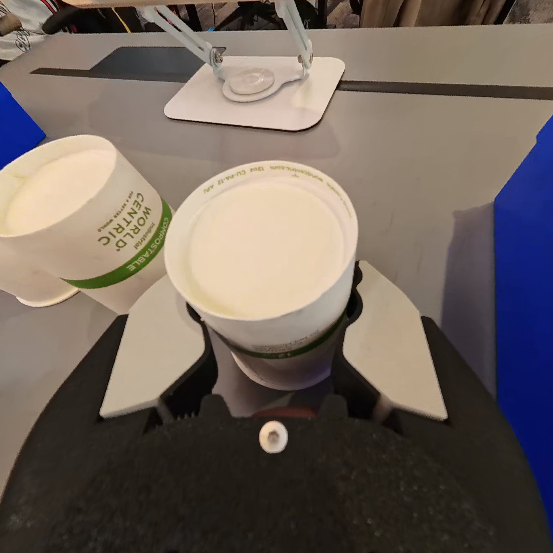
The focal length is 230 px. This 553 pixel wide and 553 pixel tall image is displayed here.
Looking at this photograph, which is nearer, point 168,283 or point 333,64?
point 168,283

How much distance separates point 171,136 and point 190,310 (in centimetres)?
30.8

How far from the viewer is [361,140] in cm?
25.0

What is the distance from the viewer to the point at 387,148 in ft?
0.78

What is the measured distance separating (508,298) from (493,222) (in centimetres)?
7.7

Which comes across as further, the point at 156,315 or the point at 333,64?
the point at 333,64

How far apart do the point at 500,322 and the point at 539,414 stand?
0.199 feet

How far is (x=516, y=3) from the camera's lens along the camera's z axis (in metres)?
1.84

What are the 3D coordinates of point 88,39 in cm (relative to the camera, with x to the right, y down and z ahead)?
(-42.0, -52.9, 51.8)

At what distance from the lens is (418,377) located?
0.07 meters

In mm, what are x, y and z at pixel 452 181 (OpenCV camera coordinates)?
(158, -86, 209)

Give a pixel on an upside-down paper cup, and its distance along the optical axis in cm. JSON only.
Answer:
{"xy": [263, 254], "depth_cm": 7.0}

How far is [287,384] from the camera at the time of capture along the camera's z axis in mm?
120

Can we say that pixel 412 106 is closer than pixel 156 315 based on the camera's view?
No

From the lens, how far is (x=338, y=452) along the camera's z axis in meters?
0.05

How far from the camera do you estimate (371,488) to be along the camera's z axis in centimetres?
4.2

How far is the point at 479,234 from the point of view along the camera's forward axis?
18.2 cm

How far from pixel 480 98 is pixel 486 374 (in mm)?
296
